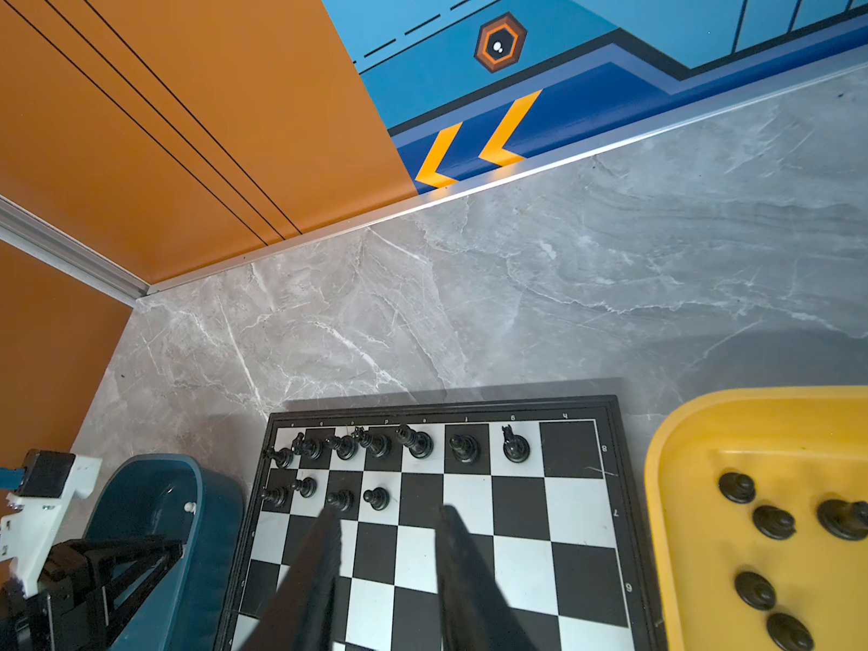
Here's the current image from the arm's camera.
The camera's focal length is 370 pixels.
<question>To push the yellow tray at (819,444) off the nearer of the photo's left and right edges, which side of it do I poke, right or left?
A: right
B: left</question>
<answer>B</answer>
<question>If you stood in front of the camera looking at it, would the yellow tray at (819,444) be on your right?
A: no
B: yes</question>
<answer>A</answer>
